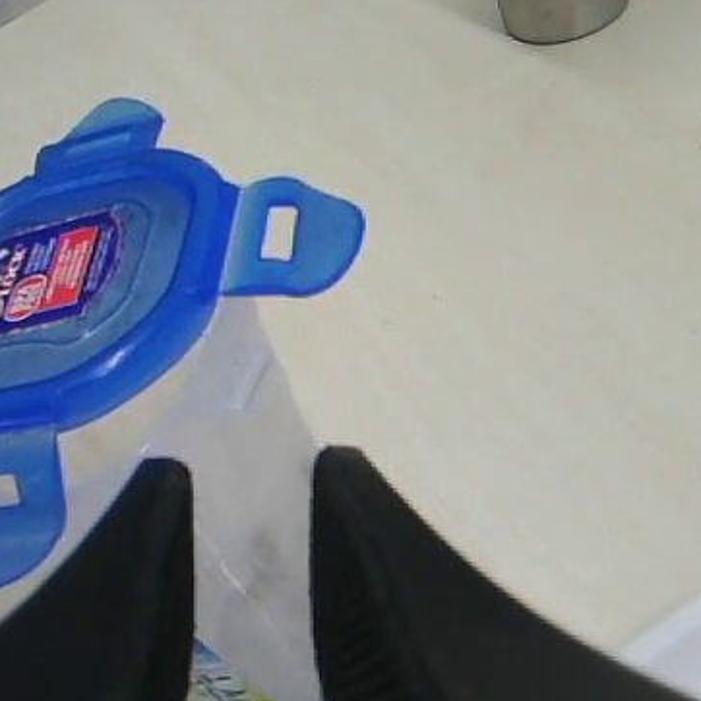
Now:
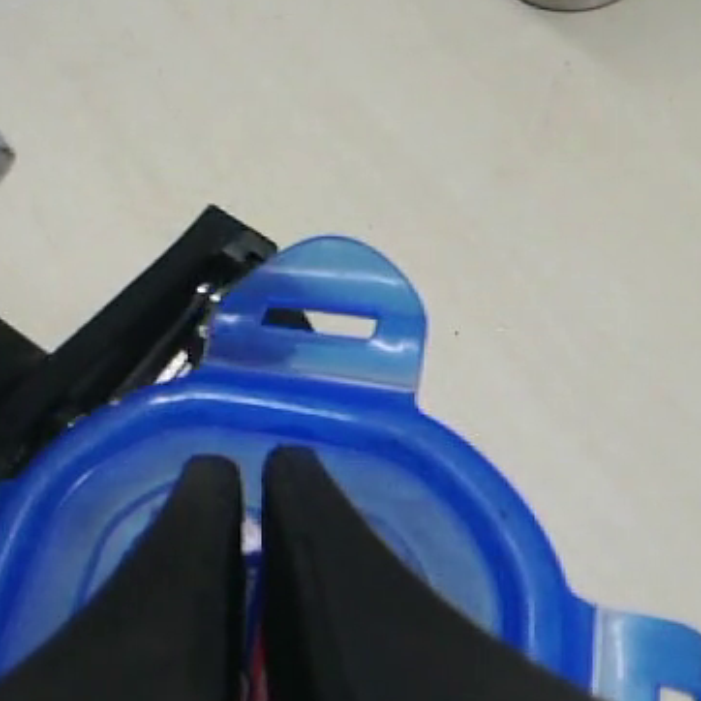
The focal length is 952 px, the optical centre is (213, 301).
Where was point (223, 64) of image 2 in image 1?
[268, 118]
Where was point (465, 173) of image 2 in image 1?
[457, 175]
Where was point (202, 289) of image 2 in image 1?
moved
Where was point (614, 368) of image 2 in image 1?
[569, 312]
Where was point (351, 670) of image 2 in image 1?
on the gripper
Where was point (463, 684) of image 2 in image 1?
on the gripper
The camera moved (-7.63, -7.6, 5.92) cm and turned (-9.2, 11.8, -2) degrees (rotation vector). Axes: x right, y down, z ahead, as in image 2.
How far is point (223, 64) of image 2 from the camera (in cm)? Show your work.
In image 1: (268, 118)
Lens distortion: small
Corrected for the turn = (268, 118) rotated by (9.2, -11.8, 2) degrees = (78, -51)
Disparity in x = 78 − 223 = -145 px
Pixels from centre = 78 − 213 = -135 px
Depth = (focal length × move right − pixels from centre × move ahead) / disparity = (952 × (-7.63) − (-135) × 5.92) / (-145) = (-7263.76 − (-799.2)) / (-145) = -6464.56 / (-145) = 44.6 cm
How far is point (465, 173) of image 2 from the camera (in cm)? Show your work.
In image 1: (457, 175)
Lens distortion: small
Corrected for the turn = (457, 175) rotated by (9.2, -11.8, 2) degrees = (267, 26)
Disparity in x = 267 − 465 = -198 px
Pixels from centre = 267 − 213 = 54 px
Depth = (focal length × move right − pixels from centre × move ahead) / disparity = (952 × (-7.63) − 54 × 5.92) / (-198) = (-7263.76 − 319.68) / (-198) = -7583.44 / (-198) = 38.3 cm
